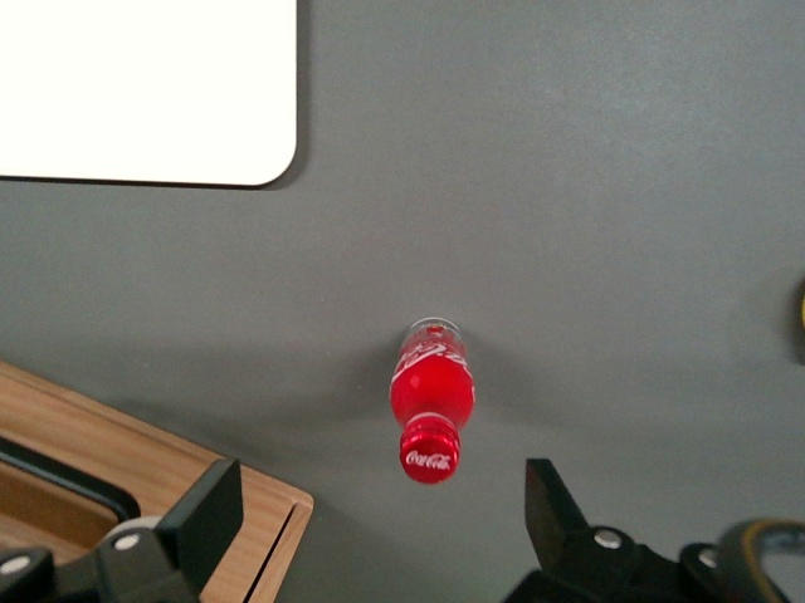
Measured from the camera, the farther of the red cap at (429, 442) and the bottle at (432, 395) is the bottle.
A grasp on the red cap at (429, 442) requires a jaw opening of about 3 centimeters.
